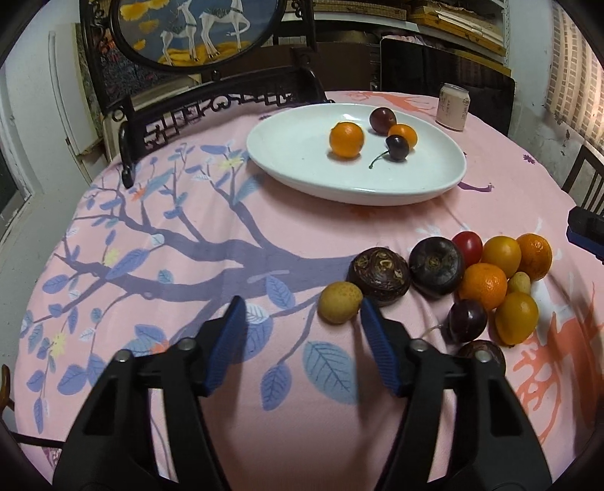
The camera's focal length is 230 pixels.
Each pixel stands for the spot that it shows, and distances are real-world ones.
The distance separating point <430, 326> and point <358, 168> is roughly 174 millimeters.
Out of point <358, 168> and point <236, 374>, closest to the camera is point <236, 374>.
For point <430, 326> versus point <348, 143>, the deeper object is point <348, 143>.
